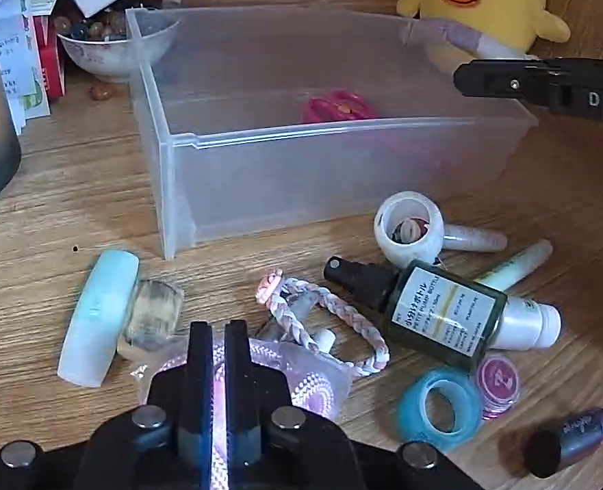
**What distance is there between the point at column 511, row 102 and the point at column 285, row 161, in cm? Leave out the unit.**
19.5

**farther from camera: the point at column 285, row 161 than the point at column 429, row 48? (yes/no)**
No

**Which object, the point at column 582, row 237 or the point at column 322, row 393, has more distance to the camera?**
point at column 582, row 237

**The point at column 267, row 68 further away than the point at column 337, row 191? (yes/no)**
Yes

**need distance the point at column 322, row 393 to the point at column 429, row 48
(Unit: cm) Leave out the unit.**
31.2

